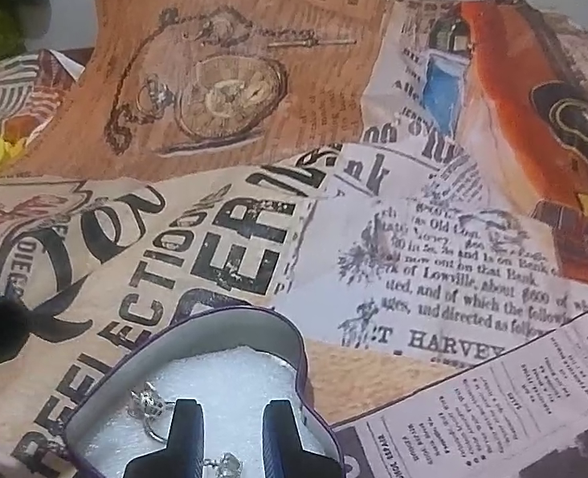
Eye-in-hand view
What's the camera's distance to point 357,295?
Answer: Depth: 0.244 m.
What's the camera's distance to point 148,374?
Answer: Depth: 0.185 m.
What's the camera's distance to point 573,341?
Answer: Depth: 0.219 m.
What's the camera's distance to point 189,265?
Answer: Depth: 0.256 m.
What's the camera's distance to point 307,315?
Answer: Depth: 0.240 m.
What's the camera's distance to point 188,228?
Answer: Depth: 0.271 m.
